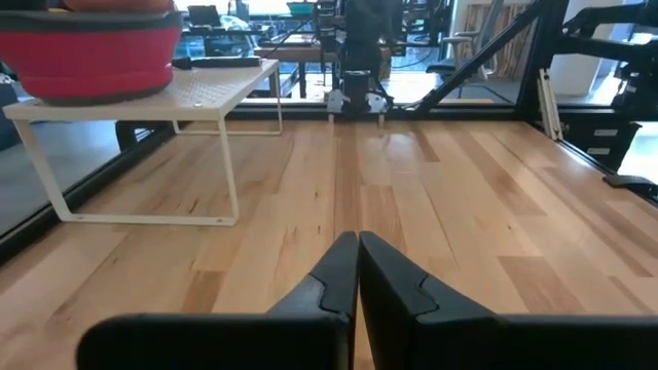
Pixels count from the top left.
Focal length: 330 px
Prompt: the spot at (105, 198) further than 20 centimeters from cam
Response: Yep

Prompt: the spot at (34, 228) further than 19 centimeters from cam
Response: Yep

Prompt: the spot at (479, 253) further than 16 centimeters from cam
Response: Yep

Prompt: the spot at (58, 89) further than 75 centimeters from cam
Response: Nope

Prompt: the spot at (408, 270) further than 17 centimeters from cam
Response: Nope

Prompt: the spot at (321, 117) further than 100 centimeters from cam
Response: Nope

